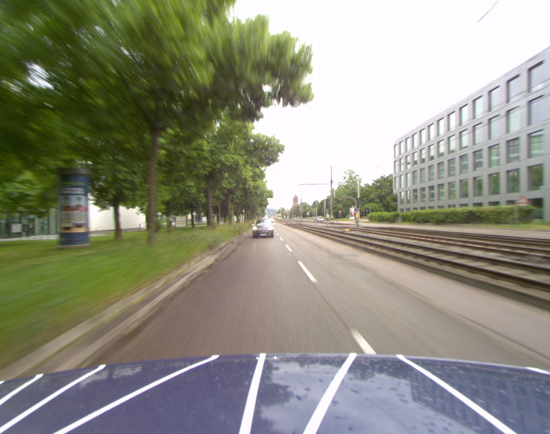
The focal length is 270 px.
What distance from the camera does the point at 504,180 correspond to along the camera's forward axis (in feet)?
109

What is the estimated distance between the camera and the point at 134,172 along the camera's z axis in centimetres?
1646

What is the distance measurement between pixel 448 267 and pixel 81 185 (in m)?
15.9

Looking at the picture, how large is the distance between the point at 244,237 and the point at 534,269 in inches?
696

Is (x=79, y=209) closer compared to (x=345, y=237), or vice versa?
(x=79, y=209)

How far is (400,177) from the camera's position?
57804mm

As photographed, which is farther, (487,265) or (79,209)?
(79,209)

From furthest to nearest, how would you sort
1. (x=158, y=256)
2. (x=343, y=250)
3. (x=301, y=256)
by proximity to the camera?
1. (x=343, y=250)
2. (x=301, y=256)
3. (x=158, y=256)

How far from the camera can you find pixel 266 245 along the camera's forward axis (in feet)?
54.1

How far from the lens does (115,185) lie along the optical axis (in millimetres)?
15132

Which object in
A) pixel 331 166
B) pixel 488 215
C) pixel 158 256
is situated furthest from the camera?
pixel 331 166

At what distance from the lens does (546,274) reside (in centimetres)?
669

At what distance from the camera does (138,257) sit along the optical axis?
6471 millimetres

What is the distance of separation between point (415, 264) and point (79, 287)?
909 centimetres

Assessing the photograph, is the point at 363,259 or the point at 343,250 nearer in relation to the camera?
the point at 363,259

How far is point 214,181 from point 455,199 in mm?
38633

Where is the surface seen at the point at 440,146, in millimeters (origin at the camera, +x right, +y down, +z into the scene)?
(27007, -11508, 45407)

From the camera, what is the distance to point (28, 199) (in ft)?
61.8

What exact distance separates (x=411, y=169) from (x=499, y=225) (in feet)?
93.2

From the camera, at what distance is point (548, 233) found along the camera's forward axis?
20.5m

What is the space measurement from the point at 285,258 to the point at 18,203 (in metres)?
24.8

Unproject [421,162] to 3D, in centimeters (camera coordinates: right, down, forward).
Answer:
(2666, -994, 5033)

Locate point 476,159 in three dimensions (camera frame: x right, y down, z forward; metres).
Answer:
(27.31, -7.81, 37.87)
